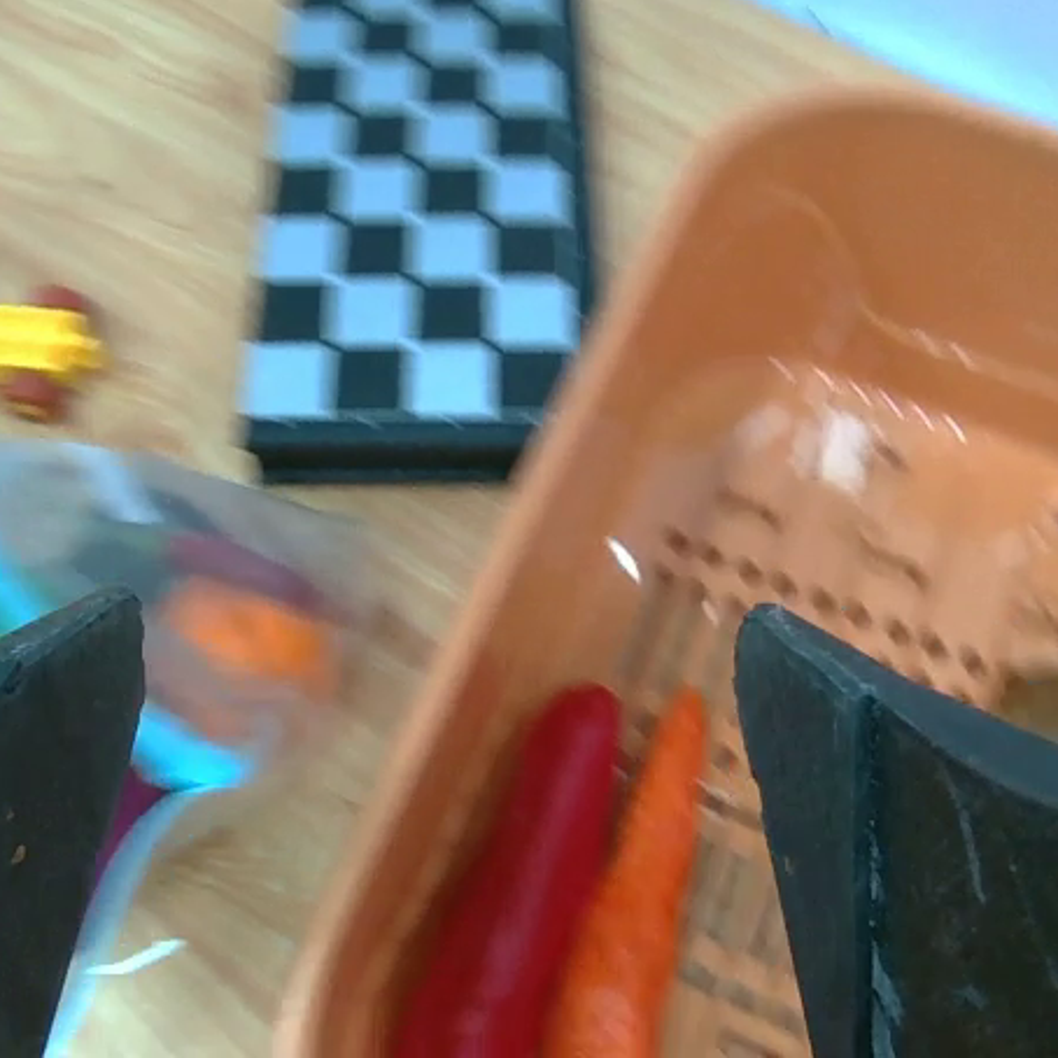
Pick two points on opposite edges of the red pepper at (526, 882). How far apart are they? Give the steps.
Actual size ≈ 3.9 cm
Endpoints: (474, 863), (585, 904)
Size in pixels = √((585 - 474)² + (904 - 863)²) = 118 px
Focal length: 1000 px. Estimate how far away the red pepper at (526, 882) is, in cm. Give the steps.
Depth = focal length × actual size / size in pixels = 1000 × 3.9 / 118 = 33.1 cm
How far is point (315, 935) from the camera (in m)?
0.22
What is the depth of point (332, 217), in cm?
47.1
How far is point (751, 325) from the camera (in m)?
0.42
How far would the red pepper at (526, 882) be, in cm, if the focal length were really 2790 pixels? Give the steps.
Depth = focal length × actual size / size in pixels = 2790 × 3.9 / 118 = 92.2 cm
